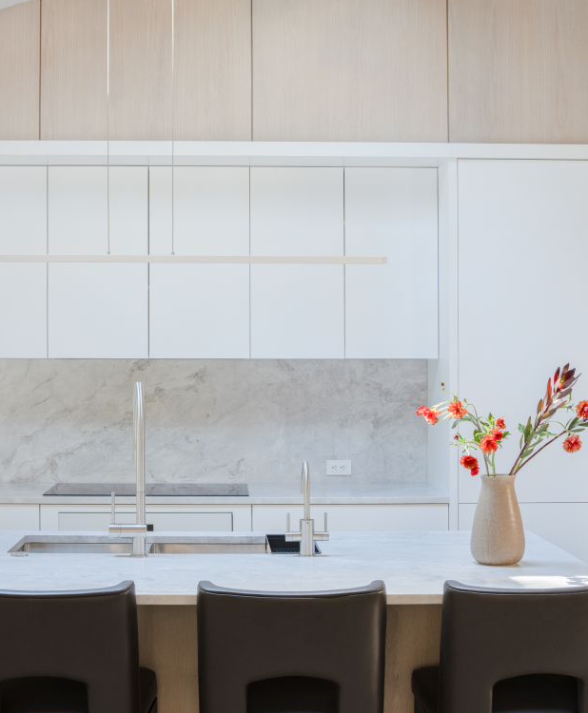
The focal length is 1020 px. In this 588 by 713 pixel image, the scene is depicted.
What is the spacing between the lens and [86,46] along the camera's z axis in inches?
182

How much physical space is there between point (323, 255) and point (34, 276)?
1315 mm

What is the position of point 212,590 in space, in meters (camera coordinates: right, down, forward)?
(-0.19, 0.54, 2.34)

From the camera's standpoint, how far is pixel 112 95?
4.61 metres

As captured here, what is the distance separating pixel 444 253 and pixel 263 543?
186 cm

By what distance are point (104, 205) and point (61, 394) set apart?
3.18 feet

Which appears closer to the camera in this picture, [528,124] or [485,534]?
[485,534]

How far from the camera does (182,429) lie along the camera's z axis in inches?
197

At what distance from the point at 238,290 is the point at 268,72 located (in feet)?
3.17

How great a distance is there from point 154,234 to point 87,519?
50.9 inches

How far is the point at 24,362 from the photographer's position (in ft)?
16.4

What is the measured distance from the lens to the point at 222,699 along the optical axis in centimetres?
235

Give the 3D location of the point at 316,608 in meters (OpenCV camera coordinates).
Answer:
(0.05, 0.58, 2.32)

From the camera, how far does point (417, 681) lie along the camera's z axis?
106 inches

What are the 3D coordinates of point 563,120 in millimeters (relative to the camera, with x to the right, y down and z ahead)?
(1195, -1043, 4609)

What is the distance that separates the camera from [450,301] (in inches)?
177

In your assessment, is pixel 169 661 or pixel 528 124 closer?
pixel 169 661

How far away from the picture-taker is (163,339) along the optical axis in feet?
15.1

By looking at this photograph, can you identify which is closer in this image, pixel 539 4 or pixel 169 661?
pixel 169 661

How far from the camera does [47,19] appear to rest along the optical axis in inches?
182

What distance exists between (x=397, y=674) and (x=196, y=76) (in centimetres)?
287
